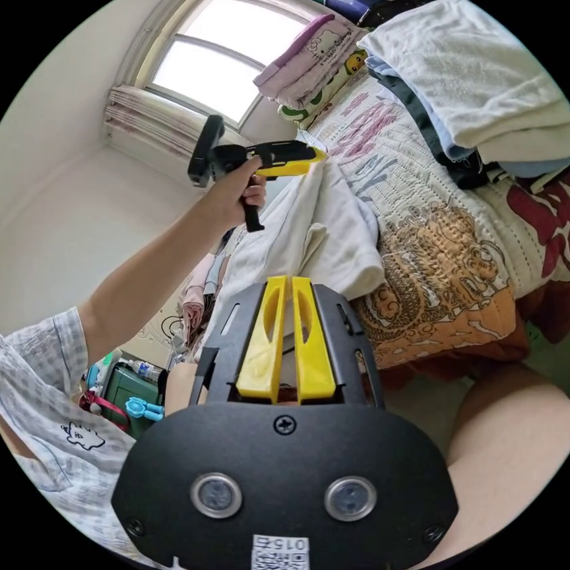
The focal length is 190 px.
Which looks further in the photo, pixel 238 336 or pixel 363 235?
pixel 363 235

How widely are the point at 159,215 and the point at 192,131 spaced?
3.482ft

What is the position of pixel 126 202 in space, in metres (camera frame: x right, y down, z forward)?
(-1.888, -0.970, 1.599)

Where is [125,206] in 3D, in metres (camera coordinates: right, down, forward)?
(-1.866, -0.897, 1.574)

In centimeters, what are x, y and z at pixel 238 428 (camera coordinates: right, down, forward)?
(-1.3, 4.1, 4.4)

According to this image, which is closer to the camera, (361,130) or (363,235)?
(363,235)

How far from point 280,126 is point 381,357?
2291mm

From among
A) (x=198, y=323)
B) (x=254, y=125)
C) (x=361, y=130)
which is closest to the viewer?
(x=361, y=130)

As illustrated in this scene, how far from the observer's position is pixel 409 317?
0.473 feet

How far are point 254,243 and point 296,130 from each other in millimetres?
1984

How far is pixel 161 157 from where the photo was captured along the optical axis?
1824 millimetres

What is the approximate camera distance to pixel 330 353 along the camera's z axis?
72mm

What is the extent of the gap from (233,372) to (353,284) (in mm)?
112

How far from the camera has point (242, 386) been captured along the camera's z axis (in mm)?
61

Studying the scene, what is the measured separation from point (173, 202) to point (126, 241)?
825mm

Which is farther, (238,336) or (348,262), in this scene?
(348,262)

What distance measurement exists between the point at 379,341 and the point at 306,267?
12.3 centimetres

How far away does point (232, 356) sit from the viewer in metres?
0.071

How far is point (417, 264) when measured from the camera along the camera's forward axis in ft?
0.461

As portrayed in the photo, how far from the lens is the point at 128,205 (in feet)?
5.262

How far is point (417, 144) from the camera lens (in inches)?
6.11

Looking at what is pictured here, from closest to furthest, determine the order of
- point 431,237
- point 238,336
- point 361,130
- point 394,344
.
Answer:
1. point 238,336
2. point 431,237
3. point 394,344
4. point 361,130

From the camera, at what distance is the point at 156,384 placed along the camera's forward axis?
3.075 feet
